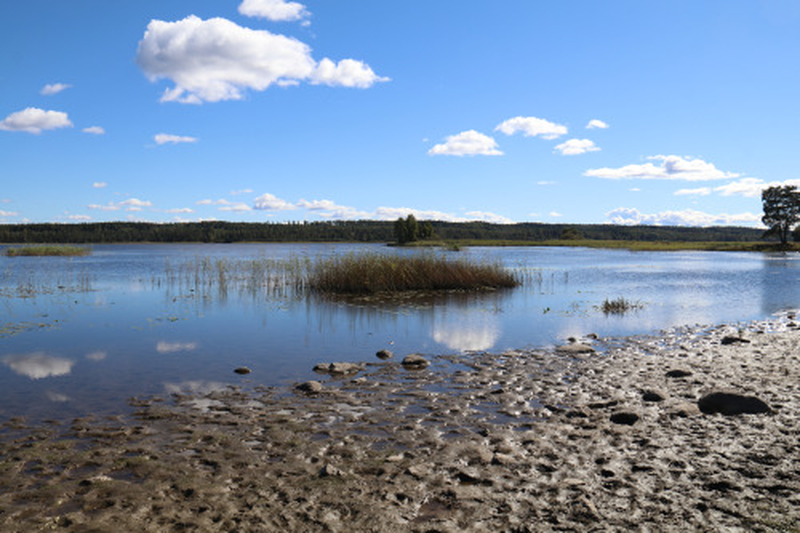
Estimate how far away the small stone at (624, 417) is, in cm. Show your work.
Endpoints: (610, 416), (639, 419)
True size ≈ 39.9 cm
Size in the image = √((639 − 610)² + (419 − 416)²) = 29 px
Focal length ≈ 550 px
Depth = focal length × true size ÷ size in the image = 550 × 39.9 ÷ 29 = 756.7 cm
